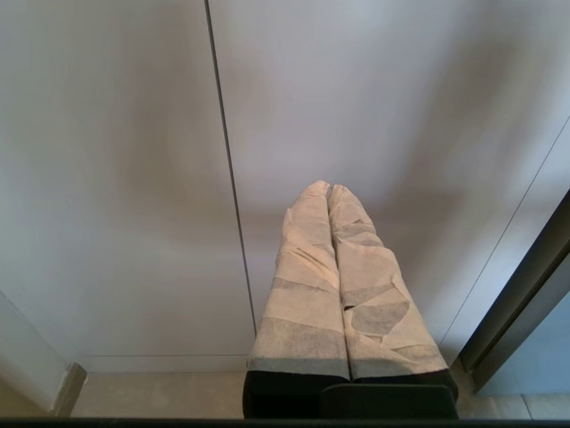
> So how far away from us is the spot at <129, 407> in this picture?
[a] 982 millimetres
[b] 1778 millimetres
a
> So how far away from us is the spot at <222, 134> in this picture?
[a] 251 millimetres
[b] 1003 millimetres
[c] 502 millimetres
c
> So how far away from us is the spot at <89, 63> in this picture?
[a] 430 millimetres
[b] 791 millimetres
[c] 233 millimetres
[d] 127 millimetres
a
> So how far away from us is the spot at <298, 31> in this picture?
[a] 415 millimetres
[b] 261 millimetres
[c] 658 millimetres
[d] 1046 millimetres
a
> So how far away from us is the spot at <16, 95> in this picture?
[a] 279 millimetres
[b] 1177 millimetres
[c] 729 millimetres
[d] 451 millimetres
d
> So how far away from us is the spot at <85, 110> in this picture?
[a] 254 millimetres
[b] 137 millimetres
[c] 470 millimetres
c
